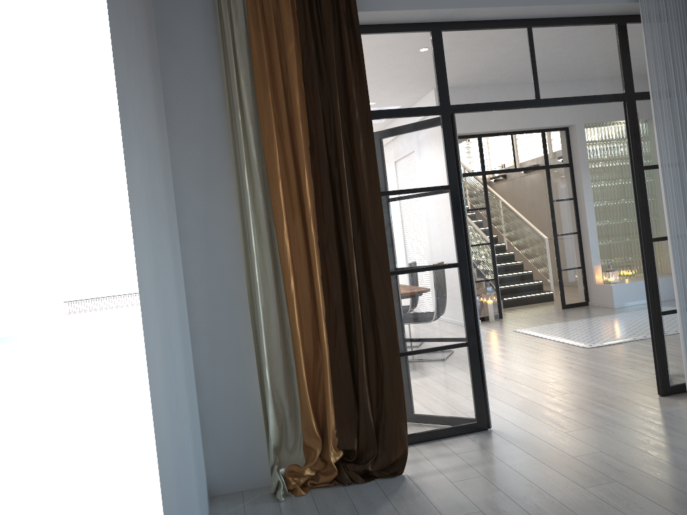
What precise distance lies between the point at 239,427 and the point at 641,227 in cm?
304

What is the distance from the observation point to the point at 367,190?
340cm

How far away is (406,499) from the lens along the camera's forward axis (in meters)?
3.01

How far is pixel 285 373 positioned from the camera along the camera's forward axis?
132 inches

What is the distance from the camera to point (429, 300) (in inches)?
152

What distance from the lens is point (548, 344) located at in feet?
21.1

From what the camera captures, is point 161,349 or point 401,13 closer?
point 161,349

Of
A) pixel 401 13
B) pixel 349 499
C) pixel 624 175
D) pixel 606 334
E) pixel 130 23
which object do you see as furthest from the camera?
pixel 624 175

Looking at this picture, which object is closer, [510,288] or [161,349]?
[161,349]

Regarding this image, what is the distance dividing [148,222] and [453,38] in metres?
2.77

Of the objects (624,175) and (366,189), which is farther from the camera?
(624,175)

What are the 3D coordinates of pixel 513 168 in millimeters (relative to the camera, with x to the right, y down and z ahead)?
(2504, -1080, 8757)

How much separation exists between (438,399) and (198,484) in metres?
1.72

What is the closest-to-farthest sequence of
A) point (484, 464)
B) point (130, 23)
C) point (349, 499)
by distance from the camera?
point (130, 23)
point (349, 499)
point (484, 464)

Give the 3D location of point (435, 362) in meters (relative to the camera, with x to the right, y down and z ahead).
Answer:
(0.60, 0.78, 3.85)

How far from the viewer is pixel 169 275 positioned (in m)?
2.43

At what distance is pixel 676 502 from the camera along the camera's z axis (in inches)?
104

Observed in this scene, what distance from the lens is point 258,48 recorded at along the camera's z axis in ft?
11.2

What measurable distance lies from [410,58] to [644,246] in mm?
2104

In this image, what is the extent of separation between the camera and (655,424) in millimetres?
3656

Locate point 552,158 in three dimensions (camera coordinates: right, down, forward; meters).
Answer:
(3.13, -1.25, 8.90)

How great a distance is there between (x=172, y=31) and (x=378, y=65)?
1.29 meters

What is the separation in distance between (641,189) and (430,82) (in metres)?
1.69
